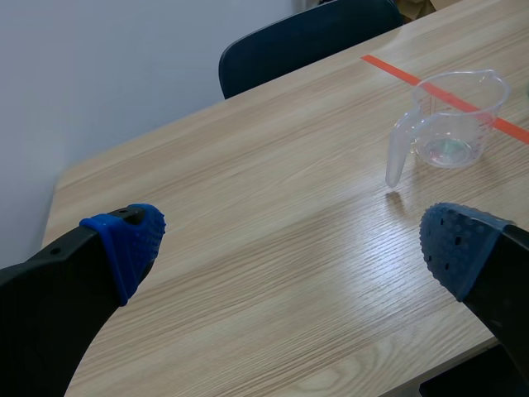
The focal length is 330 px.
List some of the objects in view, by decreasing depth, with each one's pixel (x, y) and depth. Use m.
- dark blue chair: [286, 45]; 0.713 m
- clear plastic measuring cup: [451, 119]; 0.343 m

